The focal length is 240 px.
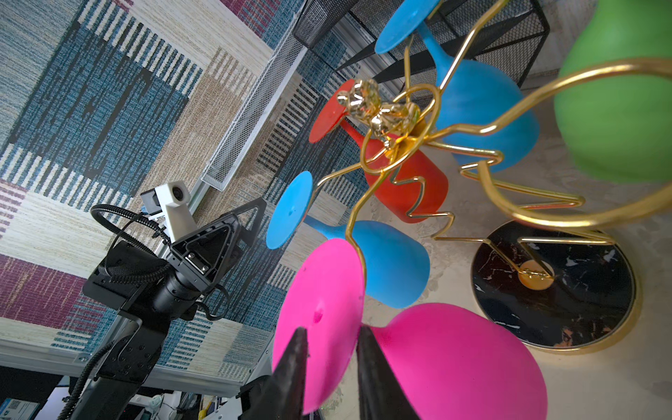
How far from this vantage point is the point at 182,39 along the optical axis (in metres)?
0.53

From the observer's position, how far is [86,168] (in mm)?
513

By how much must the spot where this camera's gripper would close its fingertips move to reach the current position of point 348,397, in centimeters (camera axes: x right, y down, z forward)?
(3.1, 28.6, 35.2)

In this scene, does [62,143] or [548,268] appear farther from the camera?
[62,143]

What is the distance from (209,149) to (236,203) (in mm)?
147

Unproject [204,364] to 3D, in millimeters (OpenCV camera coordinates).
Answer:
(-390, 449, 723)

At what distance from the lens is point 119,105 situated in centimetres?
51.0

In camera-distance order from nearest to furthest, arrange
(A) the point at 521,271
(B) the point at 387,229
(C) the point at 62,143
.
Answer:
(B) the point at 387,229
(A) the point at 521,271
(C) the point at 62,143

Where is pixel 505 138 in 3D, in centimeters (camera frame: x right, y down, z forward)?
(16.7, -6.2, 22.8)

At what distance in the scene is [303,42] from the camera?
0.52m

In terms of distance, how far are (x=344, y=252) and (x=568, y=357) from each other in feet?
1.01

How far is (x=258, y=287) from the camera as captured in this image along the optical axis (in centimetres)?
73.4

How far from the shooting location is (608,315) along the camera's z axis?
0.23m

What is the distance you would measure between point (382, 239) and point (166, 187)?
0.28m

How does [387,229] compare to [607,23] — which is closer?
[607,23]

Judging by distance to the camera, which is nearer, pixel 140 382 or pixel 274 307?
pixel 140 382

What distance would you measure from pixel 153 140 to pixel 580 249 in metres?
0.77

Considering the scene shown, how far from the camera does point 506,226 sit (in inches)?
13.40

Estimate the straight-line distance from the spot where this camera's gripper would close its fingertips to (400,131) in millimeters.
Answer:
123

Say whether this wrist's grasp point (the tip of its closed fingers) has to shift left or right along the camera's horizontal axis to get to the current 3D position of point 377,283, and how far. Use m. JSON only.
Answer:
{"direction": "right", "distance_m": 0.050}

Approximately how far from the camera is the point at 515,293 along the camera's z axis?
299 mm

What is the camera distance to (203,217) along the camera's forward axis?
0.63 metres

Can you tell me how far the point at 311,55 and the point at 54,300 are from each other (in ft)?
2.73

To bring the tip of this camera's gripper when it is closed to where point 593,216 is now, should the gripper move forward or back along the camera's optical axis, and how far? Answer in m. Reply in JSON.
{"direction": "back", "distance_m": 0.035}

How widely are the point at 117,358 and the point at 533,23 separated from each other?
2.411 ft

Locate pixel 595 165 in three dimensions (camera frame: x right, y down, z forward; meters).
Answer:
(0.193, -0.029, 0.173)

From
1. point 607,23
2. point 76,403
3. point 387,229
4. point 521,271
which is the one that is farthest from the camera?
point 76,403
